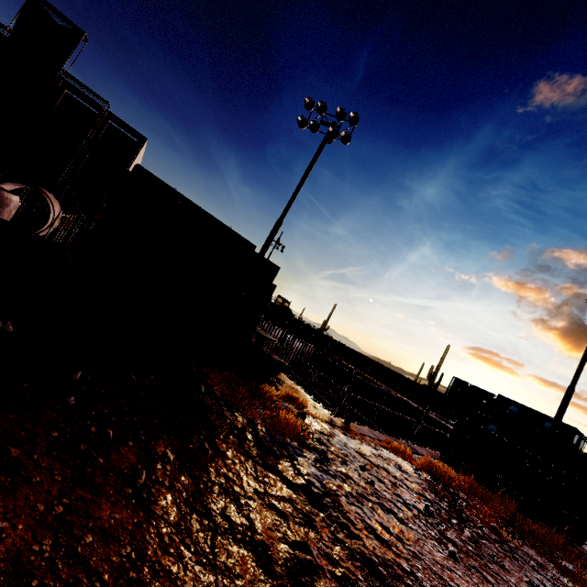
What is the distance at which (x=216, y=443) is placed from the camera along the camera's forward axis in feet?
12.1

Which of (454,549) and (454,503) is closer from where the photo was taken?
(454,549)

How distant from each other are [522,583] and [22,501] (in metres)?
6.52

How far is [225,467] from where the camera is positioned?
331cm

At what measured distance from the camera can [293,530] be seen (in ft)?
9.70

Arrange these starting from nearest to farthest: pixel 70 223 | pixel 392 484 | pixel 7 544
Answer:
pixel 7 544 < pixel 392 484 < pixel 70 223

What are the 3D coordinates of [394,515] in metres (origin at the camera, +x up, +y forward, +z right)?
(-3.28, 4.35, 1.50)

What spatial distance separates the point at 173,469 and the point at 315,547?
5.25 feet

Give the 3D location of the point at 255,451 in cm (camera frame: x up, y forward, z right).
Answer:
(-217, 402, -52)

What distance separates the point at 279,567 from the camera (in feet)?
7.95

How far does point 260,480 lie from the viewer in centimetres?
345

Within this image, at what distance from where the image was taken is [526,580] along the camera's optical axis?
4.68 metres

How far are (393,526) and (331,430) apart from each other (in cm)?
268

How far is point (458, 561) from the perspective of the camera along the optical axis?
3.96 m

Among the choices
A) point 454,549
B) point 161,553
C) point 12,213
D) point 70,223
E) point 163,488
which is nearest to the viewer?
point 161,553

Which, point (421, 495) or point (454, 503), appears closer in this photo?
point (421, 495)

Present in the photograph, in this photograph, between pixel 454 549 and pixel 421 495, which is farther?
pixel 421 495

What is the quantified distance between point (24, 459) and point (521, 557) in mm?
7987

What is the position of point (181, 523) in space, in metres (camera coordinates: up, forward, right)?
(-1.78, 2.27, -0.87)

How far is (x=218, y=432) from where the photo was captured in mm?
3984

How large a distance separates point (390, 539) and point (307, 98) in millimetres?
15940

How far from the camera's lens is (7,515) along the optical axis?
167 centimetres

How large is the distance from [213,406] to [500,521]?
705 centimetres
